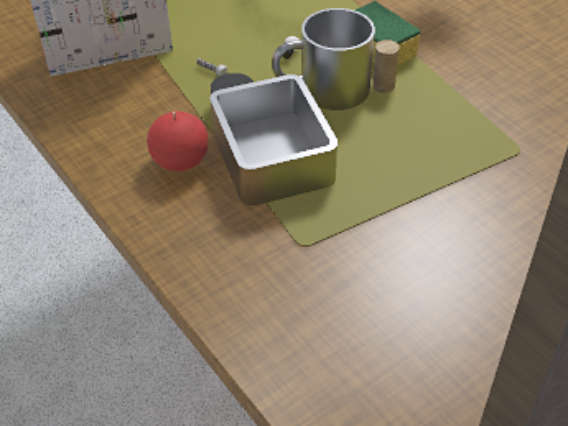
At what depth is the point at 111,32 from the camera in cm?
100.6

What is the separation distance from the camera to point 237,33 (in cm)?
108.2

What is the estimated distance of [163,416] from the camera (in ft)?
4.943

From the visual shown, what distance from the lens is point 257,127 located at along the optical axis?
949mm

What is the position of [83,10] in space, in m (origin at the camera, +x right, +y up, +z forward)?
(-0.240, 0.242, 0.973)

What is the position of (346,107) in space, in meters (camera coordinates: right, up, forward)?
(0.073, 0.125, 0.973)

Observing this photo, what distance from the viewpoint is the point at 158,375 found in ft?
5.134

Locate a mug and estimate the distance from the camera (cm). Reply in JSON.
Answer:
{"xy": [333, 66], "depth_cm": 92.7}

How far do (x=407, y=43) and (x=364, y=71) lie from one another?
9.9 cm

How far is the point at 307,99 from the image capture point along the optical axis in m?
0.903

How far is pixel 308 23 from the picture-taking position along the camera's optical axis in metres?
0.956

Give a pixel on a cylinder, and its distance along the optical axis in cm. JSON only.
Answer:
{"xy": [386, 66], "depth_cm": 96.5}

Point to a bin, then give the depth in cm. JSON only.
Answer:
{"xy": [270, 134], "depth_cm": 94.1}

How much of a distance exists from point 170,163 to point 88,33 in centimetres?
23.7

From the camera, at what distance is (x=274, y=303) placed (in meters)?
0.786
